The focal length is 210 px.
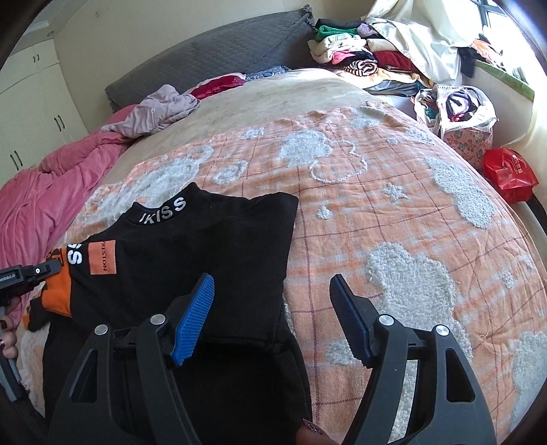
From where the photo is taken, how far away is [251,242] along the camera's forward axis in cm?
20.1

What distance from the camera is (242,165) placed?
0.35m

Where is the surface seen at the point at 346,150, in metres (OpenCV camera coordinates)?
(0.120, -0.119, 0.307)

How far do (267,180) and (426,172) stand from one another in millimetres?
232

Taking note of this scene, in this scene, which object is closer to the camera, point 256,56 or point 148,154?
point 148,154

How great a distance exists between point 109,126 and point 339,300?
1301mm

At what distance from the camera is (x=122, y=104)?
149.4 cm

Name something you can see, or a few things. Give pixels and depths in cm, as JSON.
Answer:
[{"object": "orange-and-white blanket", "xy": [393, 212], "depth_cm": 20.1}]

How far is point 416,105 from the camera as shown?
0.89m

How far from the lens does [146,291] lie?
196 millimetres

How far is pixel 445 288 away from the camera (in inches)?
5.00

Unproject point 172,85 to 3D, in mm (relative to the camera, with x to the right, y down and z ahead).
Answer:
(-912, -1290, 1463)

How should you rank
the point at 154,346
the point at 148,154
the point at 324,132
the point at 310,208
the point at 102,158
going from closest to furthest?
1. the point at 154,346
2. the point at 310,208
3. the point at 324,132
4. the point at 148,154
5. the point at 102,158

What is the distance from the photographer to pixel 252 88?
1.01 m

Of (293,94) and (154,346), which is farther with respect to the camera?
(293,94)

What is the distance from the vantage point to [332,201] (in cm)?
23.4

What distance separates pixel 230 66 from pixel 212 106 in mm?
898

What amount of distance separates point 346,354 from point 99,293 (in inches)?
11.23
